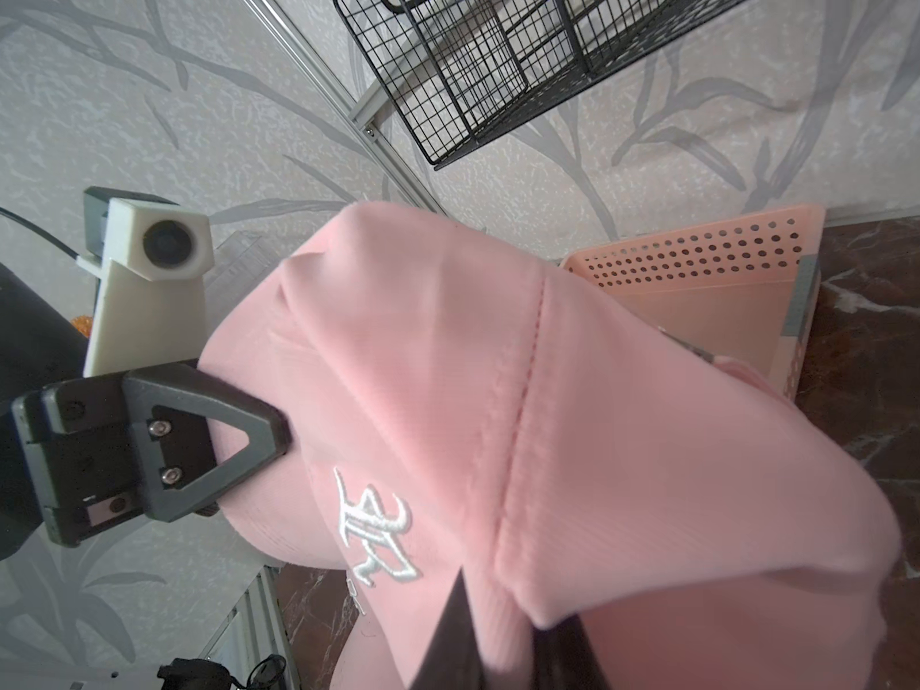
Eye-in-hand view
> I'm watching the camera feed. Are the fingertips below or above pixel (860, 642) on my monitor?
Above
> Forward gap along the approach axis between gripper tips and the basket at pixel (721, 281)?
37.3 centimeters
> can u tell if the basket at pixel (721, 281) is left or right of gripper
Right
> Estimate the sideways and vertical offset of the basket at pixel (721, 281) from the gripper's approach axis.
Right: 24.4 centimeters, then down: 4.8 centimeters
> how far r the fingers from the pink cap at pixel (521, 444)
3.8 centimeters
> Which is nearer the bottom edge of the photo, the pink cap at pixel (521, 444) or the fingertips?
The fingertips
